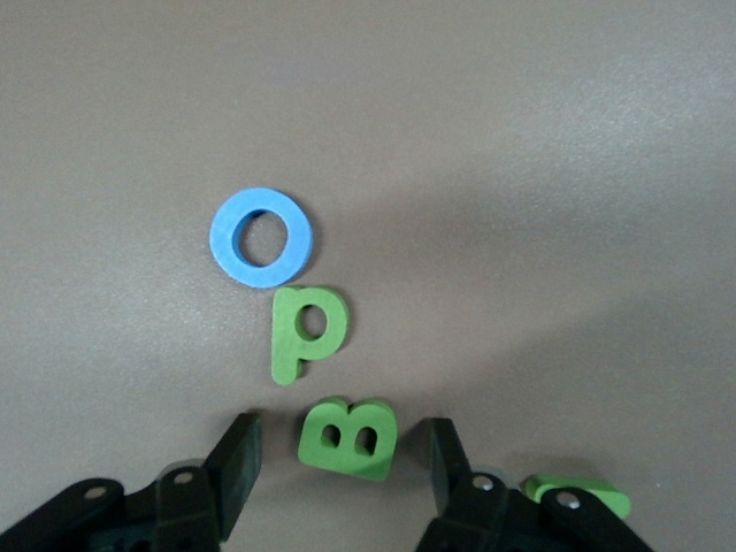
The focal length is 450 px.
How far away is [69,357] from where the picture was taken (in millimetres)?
154

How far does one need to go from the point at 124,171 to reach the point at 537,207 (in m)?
0.140

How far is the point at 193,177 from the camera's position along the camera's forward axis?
15.0 cm

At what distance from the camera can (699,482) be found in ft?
0.501

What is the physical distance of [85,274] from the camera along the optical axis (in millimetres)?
152

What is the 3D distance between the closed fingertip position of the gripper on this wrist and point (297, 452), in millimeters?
19

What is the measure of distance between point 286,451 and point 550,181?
0.129 metres

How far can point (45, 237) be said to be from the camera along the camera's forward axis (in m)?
0.152

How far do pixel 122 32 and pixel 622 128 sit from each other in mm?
171

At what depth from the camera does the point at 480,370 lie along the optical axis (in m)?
0.152

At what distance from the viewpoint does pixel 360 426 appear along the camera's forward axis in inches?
5.83

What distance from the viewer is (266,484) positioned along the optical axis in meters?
0.155

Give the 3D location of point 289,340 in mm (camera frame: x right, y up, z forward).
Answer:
(-27, -20, 145)

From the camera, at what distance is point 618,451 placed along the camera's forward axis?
0.501ft

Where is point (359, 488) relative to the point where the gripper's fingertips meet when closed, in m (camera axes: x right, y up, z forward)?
(0.006, -0.010, -0.010)

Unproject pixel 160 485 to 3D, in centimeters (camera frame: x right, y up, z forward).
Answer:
(-5.3, -5.2, 11.2)

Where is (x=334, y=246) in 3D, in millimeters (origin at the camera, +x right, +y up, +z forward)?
(-13, 12, 151)

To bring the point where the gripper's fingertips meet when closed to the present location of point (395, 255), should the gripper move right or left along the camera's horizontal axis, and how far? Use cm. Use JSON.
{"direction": "right", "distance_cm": 1.8}

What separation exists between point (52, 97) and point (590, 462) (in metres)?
0.222

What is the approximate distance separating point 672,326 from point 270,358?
13.7 cm

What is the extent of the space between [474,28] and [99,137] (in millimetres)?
131
